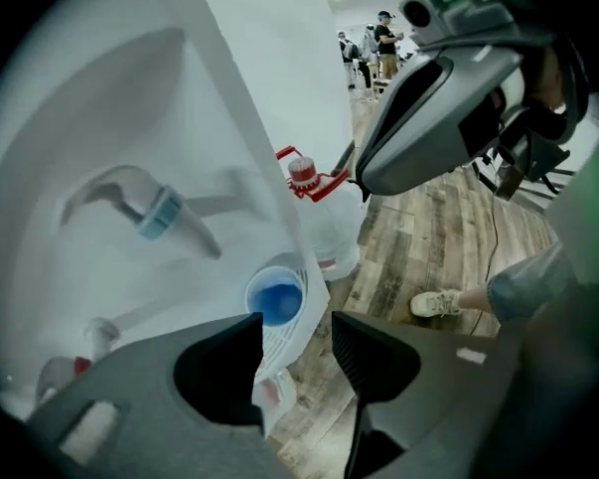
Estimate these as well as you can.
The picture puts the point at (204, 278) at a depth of 0.122 m.
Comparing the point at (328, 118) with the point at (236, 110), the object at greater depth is the point at (328, 118).
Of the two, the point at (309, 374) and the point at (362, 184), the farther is the point at (309, 374).
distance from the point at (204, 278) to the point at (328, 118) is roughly 0.903 m
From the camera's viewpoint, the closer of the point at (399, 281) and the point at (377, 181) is the point at (377, 181).
